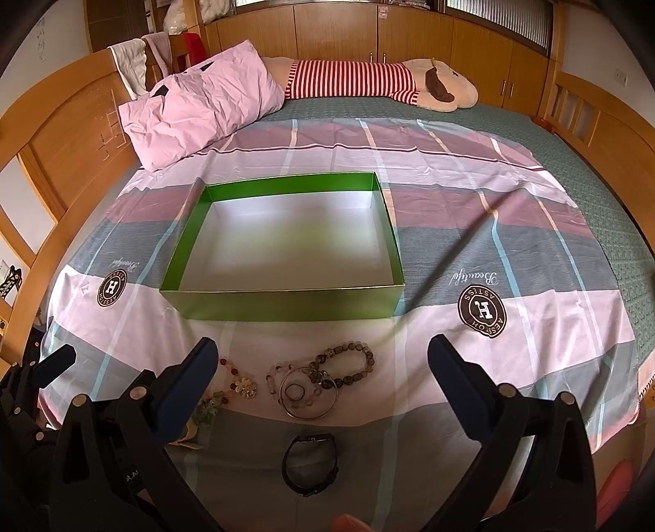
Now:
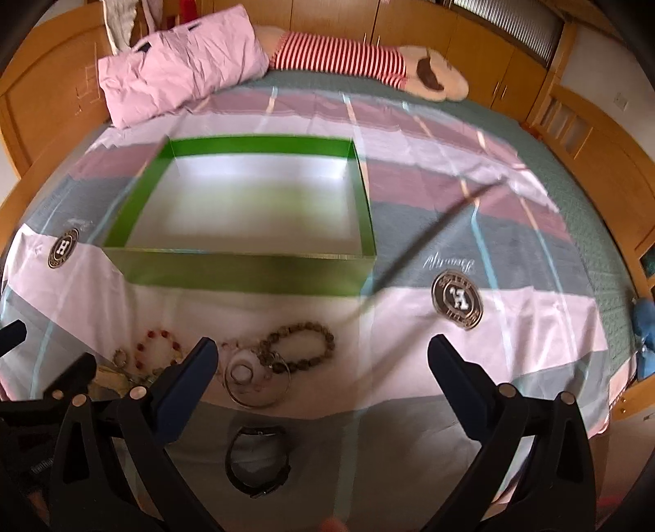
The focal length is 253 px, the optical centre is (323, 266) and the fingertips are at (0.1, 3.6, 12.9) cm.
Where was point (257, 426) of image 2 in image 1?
[310, 434]
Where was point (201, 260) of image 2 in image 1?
[251, 297]
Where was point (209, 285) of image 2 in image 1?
[260, 318]
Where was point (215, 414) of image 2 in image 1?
[273, 427]
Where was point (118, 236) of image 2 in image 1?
[172, 279]
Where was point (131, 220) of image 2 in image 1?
[182, 264]
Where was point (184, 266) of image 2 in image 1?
[236, 302]
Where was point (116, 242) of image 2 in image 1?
[172, 285]
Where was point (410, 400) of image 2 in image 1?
[442, 404]
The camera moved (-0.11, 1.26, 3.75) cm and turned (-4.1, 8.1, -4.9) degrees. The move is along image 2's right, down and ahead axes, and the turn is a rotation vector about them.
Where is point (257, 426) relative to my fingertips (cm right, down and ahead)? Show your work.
Match in image 1: (310, 434)
Lens distortion: too large to triangulate
Depth by eye ≈ 18.4 cm
Right of the camera ≈ -5.8 cm
Down from the camera ≈ 14.2 cm
Offset = (right, down, depth) − fingertips = (-5.8, 14.2, 18.4) − (0.1, 3.6, 12.9) = (-5.9, 10.6, 5.5) cm
Would closing now pinch that exact spot? no
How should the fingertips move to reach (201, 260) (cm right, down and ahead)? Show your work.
Match in image 1: (251, 297)
Lens distortion: too large to triangulate
Depth by eye ≈ 20.1 cm
Right of the camera ≈ -10.7 cm
Down from the camera ≈ -0.5 cm
Offset = (right, down, depth) − fingertips = (-10.7, -0.5, 20.1) − (0.1, 3.6, 12.9) = (-10.8, -4.1, 7.2) cm
Would closing now pinch that exact spot? no
